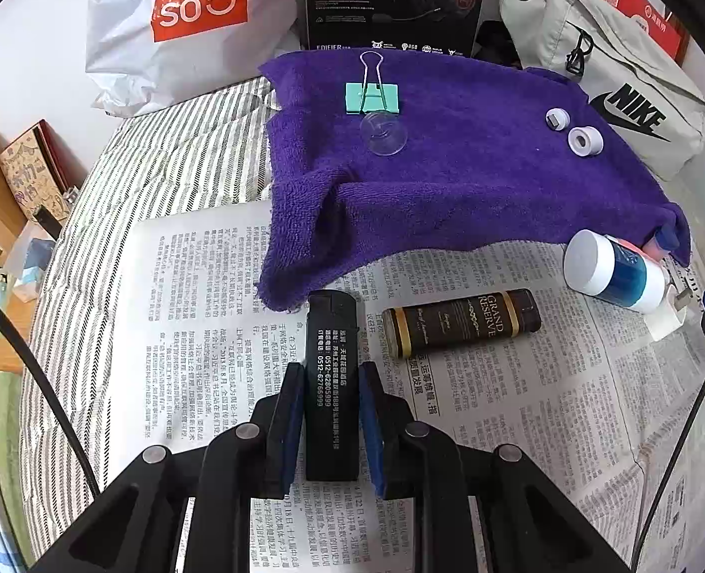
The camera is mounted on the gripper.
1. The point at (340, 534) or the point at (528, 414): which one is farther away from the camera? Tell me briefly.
Looks like the point at (528, 414).
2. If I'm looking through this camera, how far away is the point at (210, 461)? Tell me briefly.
Close to 2.4 inches.
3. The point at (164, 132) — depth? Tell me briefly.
The camera is 8.6 inches from the point at (164, 132).
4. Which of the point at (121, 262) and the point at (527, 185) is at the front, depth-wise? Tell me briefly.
Looks like the point at (121, 262).
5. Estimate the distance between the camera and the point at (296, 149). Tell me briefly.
Roughly 5.5 inches from the viewpoint.
